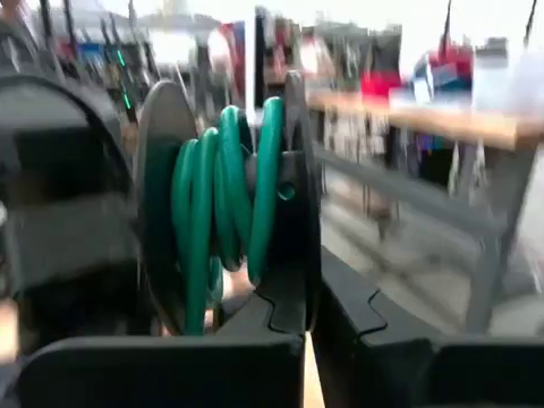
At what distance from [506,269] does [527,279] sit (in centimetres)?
18.9

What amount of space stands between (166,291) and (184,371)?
6.5cm

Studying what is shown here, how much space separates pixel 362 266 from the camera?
228.7 cm

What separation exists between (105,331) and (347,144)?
2.12 meters

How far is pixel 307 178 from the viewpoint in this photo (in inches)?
3.61

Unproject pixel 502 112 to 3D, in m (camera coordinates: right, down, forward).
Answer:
(0.700, -0.277, 1.120)

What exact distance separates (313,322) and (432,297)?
2148mm

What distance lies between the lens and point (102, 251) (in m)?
0.15

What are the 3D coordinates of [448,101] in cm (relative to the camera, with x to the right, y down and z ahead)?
(62.7, -36.5, 131.3)

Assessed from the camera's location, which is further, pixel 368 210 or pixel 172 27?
pixel 172 27

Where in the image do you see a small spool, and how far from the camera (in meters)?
(295, 183), 0.096 meters

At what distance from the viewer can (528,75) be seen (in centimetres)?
104.6

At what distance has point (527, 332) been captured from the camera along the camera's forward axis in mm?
1719

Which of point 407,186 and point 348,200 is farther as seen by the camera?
point 348,200

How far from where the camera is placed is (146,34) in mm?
4330

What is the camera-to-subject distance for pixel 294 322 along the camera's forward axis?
63 millimetres

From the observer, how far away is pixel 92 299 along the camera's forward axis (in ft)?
0.54

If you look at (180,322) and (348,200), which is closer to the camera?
(180,322)
